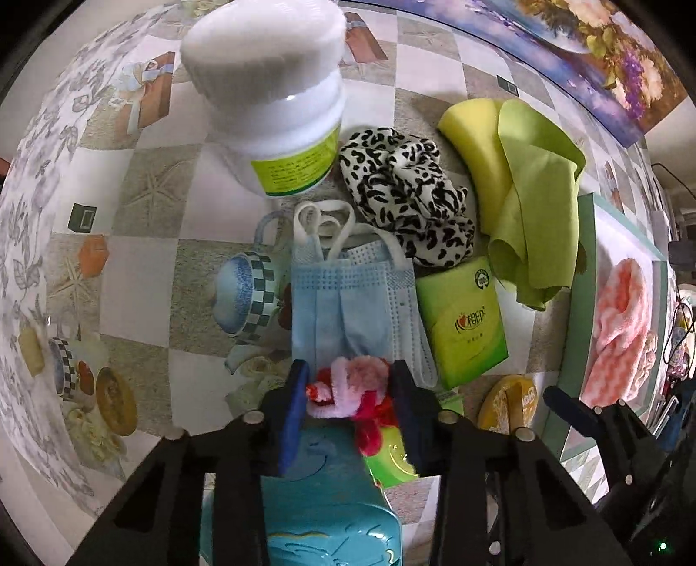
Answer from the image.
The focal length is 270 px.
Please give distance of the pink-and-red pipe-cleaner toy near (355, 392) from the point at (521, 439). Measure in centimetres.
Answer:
~7.0 cm
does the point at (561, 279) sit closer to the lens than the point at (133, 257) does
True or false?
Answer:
true
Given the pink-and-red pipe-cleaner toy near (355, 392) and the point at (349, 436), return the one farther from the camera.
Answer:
the point at (349, 436)
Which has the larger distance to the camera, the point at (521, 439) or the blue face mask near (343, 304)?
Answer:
the blue face mask near (343, 304)
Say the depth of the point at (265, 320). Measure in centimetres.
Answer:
~14.3 cm
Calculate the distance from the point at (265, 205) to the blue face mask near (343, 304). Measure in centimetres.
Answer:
~7.4 cm
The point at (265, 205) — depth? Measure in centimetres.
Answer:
~14.2 cm
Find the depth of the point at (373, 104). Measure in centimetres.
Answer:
~14.8 cm
